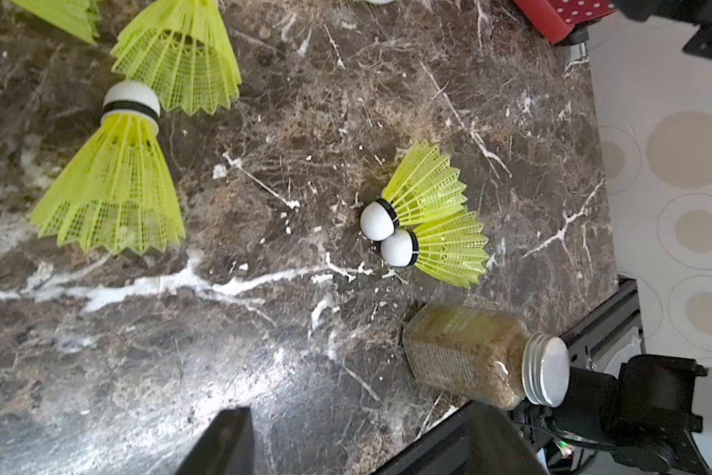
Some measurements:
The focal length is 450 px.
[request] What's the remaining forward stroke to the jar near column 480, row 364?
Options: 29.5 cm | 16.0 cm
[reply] 16.0 cm
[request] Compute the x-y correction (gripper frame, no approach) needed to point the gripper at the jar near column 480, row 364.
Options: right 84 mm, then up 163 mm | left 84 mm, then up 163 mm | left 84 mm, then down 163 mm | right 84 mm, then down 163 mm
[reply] right 84 mm, then down 163 mm
